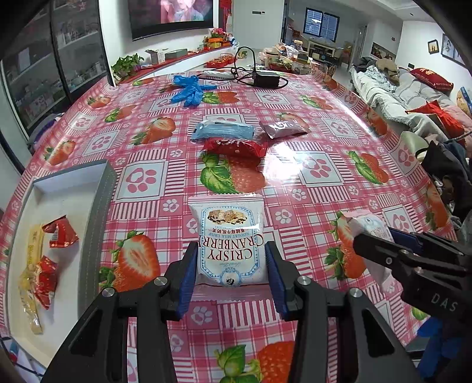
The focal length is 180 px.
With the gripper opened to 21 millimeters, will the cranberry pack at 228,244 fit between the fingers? nope
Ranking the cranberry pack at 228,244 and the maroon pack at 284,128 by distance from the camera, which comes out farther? the maroon pack
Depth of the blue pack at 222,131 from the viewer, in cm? 25.8 centimeters
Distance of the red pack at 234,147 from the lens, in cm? 23.5 centimeters
